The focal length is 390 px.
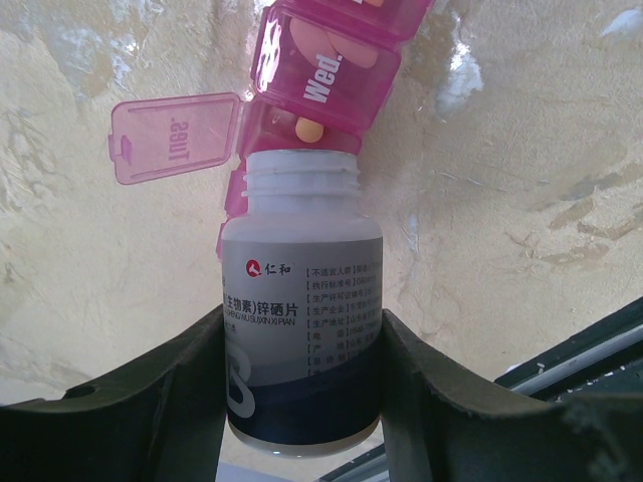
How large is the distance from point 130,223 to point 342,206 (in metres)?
0.140

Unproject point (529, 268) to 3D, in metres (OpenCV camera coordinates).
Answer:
(0.097, 0.012, 0.186)

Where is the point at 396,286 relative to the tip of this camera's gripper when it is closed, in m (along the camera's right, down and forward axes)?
(0.045, -0.002, 0.061)

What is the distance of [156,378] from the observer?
0.256 feet

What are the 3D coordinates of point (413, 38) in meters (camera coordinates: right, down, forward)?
(0.027, -0.065, 0.122)

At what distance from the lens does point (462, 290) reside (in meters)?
0.205

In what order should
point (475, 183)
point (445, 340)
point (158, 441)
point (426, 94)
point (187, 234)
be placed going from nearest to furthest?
1. point (158, 441)
2. point (426, 94)
3. point (475, 183)
4. point (187, 234)
5. point (445, 340)

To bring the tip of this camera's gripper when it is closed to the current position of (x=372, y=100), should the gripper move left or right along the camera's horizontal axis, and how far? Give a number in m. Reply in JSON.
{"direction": "right", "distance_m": 0.022}

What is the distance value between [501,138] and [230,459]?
1.728ft

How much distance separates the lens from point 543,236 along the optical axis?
0.563 ft

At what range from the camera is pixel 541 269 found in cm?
18.6

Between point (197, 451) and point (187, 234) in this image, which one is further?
point (187, 234)

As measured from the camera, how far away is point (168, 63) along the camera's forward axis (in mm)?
139

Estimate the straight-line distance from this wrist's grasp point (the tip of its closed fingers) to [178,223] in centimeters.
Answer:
9.1

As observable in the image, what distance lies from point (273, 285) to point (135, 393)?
1.72 inches

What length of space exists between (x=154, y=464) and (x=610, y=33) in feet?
0.522

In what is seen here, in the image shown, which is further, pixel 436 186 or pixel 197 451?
pixel 436 186

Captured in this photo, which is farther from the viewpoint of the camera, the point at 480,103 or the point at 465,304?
the point at 465,304

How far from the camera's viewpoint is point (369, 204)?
6.79 inches

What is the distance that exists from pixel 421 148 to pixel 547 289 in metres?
0.106

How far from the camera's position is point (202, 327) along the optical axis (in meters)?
0.112

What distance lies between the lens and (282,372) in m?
0.106

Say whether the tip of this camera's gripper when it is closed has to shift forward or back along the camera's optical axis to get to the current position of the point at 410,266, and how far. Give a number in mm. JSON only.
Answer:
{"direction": "forward", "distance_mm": 49}

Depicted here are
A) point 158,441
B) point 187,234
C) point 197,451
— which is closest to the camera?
point 158,441

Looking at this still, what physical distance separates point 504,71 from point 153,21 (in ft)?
0.384

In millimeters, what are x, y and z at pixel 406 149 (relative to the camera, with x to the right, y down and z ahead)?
(30, -36, 150)

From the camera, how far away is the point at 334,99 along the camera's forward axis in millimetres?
118
